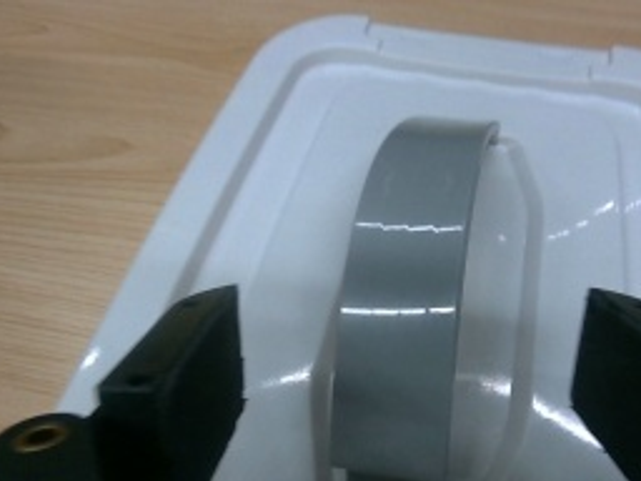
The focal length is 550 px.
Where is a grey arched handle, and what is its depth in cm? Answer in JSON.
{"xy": [404, 266], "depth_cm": 11.3}
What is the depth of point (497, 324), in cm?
15.4
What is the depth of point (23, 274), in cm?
16.7
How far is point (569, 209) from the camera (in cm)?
17.5
